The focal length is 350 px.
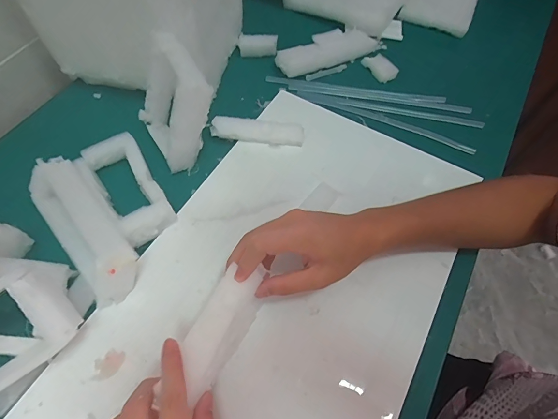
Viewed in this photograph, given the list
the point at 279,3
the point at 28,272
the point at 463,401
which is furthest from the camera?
the point at 279,3

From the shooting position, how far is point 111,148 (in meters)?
0.429

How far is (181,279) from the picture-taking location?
37.2cm

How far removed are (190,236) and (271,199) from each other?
0.104 meters

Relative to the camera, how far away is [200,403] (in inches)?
10.61

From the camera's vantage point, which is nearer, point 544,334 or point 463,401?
point 463,401

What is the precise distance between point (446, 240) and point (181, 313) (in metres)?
0.286

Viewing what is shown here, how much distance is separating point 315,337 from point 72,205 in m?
0.281

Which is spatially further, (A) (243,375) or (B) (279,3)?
(B) (279,3)

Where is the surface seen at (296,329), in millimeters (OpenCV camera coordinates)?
(17, 120, 349)

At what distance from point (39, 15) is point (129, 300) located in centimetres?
36.2

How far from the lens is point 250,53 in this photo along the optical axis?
1.827ft

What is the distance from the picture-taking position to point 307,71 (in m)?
0.534

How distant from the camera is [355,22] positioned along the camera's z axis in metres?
0.577

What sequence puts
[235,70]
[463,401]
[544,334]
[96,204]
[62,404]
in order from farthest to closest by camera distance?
[544,334]
[235,70]
[463,401]
[96,204]
[62,404]

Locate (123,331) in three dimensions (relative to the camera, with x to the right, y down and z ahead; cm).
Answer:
(-15.3, 12.0, 34.4)

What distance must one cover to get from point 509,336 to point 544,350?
0.097 metres

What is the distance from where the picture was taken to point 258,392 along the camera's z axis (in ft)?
1.058

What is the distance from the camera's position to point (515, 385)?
406 millimetres

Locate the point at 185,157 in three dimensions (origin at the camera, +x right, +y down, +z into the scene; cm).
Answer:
(-11.6, -6.5, 43.5)

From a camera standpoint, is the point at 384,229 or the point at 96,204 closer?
the point at 384,229

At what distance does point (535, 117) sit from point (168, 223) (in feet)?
3.183

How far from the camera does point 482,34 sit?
0.714m
